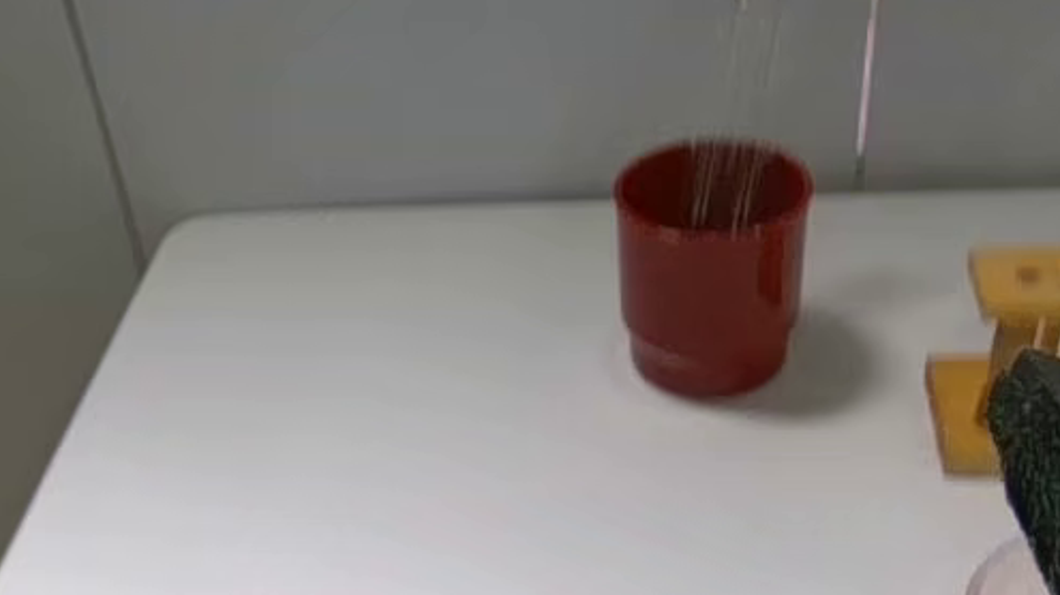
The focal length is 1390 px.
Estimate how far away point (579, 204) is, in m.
0.74
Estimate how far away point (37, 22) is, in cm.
74.5
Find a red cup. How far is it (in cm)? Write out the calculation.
Location: (718, 358)
Edge pixels: (714, 142), (714, 397)
Size in the image = 397 - 142 = 255 px
Physical size ≈ 11.2 cm
Depth = focal length × physical size / size in the image = 1390 × 11.2 / 255 = 61.1 cm
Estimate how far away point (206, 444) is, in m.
0.64
